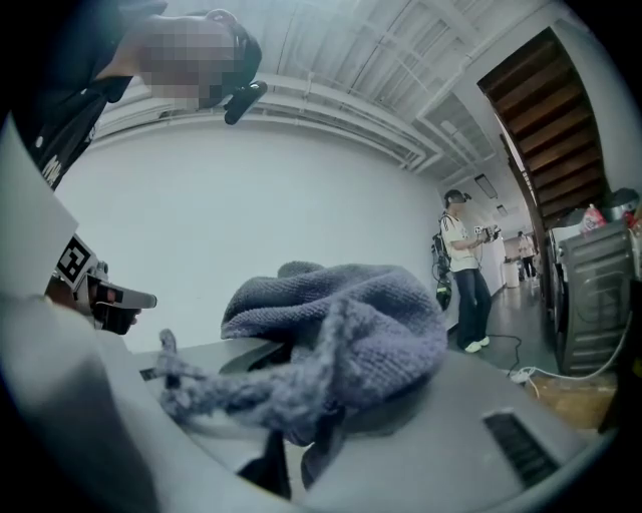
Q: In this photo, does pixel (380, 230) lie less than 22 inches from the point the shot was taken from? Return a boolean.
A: False
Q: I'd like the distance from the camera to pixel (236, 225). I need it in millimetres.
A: 895 millimetres.
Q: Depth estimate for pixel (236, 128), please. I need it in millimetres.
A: 1041 millimetres.
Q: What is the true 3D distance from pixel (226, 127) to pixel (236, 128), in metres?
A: 0.102 metres.
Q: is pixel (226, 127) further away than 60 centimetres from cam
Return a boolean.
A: True
